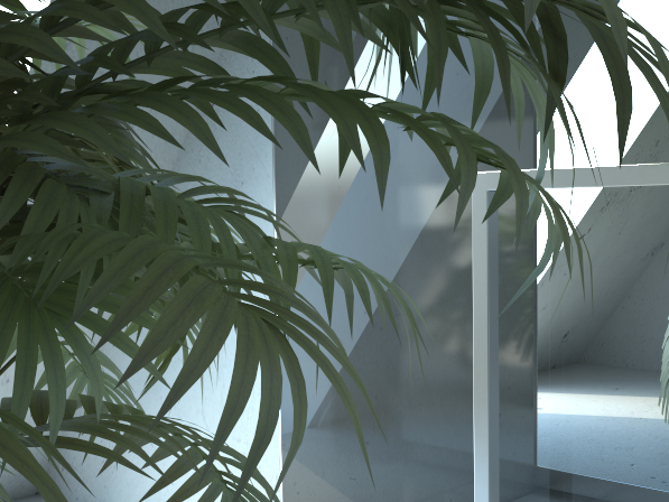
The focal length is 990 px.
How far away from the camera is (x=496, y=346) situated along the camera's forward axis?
1.59 m

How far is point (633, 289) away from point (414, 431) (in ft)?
1.69

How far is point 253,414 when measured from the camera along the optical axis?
7.07 ft

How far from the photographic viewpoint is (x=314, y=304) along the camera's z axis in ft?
6.60

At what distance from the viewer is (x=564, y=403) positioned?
64.3 inches

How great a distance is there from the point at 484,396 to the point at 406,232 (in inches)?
15.1

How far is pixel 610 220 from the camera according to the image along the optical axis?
61.7 inches

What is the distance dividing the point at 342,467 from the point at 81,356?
153 centimetres

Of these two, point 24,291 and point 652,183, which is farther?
point 652,183

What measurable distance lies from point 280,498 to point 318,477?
0.13 m

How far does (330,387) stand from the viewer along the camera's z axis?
1993mm

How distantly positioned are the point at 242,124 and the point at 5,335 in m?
1.68

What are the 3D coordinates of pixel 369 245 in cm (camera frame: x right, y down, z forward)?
(7, -1, 190)

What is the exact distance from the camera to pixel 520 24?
532mm

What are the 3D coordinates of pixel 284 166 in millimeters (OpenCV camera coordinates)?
(-105, -174, 2052)

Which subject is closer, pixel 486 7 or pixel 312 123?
pixel 486 7

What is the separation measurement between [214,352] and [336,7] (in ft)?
0.64

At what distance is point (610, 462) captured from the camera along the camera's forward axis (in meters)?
1.58

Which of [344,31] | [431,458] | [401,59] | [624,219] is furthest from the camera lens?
[431,458]

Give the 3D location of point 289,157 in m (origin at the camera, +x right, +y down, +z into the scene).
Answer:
(-0.09, -0.19, 2.04)

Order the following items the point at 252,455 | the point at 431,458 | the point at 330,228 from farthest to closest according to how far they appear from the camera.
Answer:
the point at 330,228
the point at 431,458
the point at 252,455

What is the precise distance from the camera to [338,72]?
194 cm

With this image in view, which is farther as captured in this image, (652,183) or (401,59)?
(652,183)
